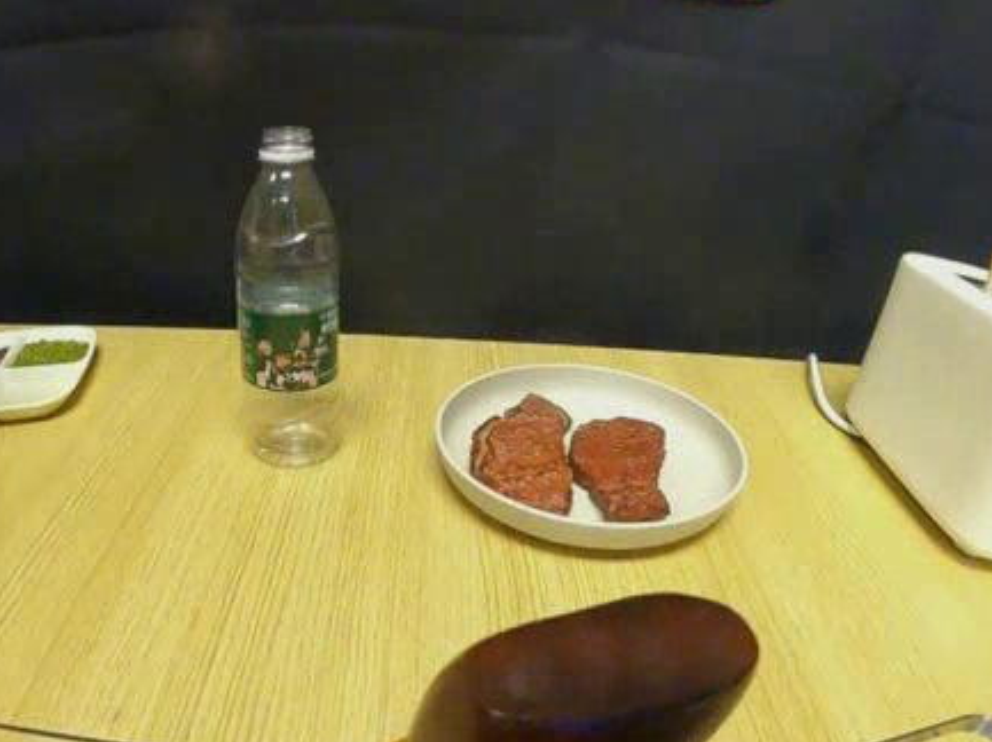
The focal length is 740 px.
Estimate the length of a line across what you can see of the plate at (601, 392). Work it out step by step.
Actual span ≈ 18.9 cm
Edge pixels: (441, 456), (745, 456)
Span in the image = 745 - 441 = 304 px
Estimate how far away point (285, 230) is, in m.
0.375
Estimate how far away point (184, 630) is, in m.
0.306
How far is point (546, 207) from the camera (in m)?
0.605
